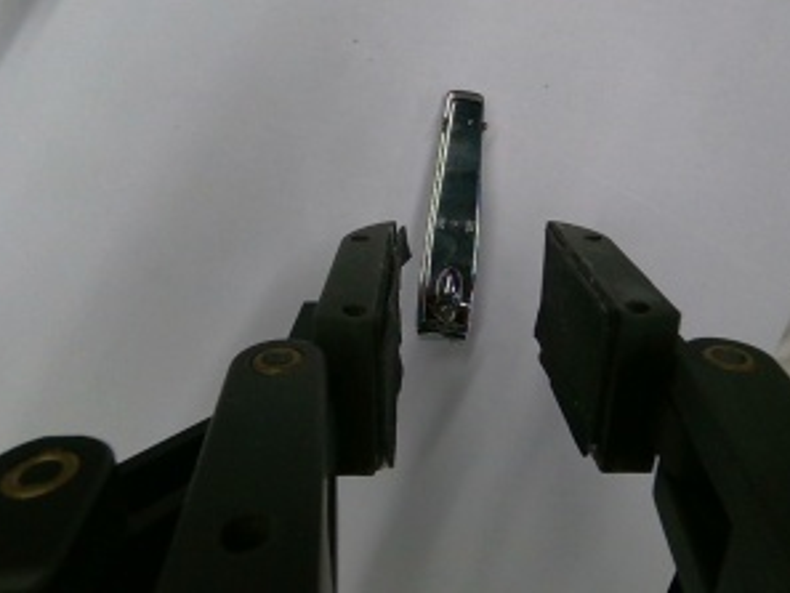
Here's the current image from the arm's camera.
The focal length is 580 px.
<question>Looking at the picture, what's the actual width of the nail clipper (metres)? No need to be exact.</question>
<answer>0.01 m.</answer>
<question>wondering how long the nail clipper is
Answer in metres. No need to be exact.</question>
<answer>0.06 m.</answer>
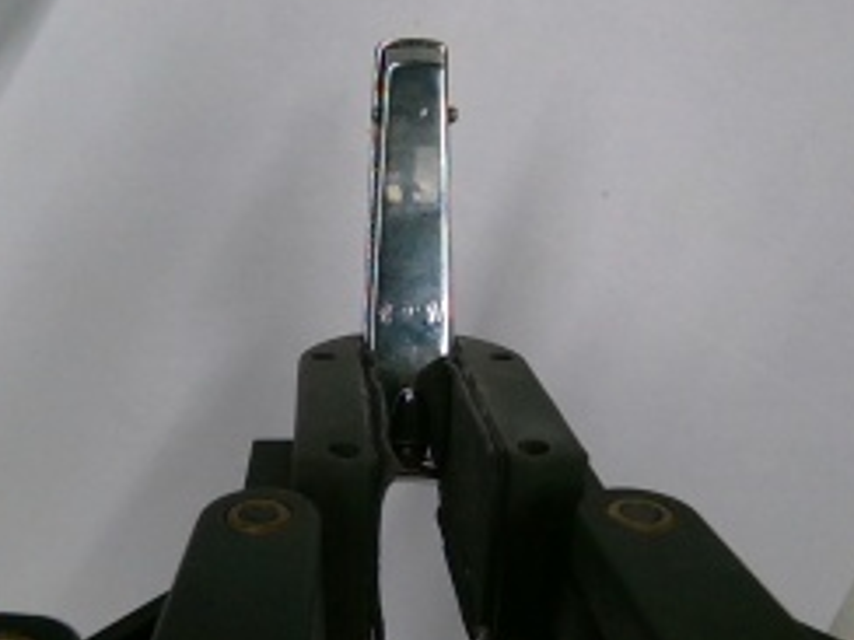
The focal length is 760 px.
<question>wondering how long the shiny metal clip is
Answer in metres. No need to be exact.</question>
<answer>0.04 m.</answer>
